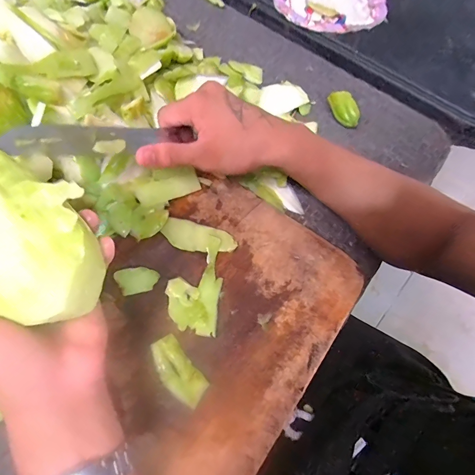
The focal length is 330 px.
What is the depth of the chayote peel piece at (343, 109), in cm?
45.6
